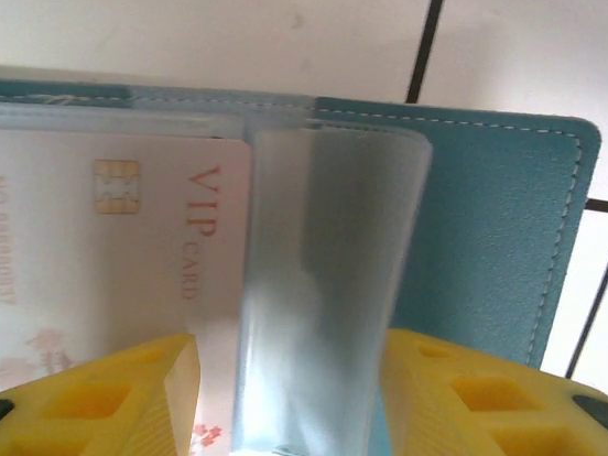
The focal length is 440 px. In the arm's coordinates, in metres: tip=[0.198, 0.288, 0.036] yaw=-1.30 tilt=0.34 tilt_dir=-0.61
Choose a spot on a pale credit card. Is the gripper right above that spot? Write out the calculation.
Pale credit card: pixel (107, 238)
Spot straight below the gripper: (272, 321)
Gap right in the image ≈ -0.035 m
Gap up in the image ≈ 0.025 m
Image right, in the arm's axes = (cos(yaw), sin(yaw)) = (cos(-1.30), sin(-1.30)) = (0.267, -0.964)
Image up, in the arm's axes = (-sin(yaw), cos(yaw)) = (0.964, 0.267)
Move = gap right · image right + gap up · image up = -0.035 · (0.267, -0.964) + 0.025 · (0.964, 0.267) = (0.015, 0.040) m
Target = tip + move = (0.198, 0.288) + (0.015, 0.040) = (0.213, 0.328) m
Length of the move = √(0.015² + 0.040²) = 0.043 m
Lined up (within 0.02 m)? 0.043 ≥ 0.02, so no
